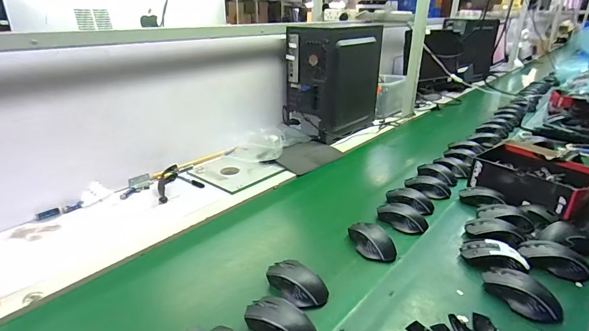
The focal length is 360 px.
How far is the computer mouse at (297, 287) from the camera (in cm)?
63.3
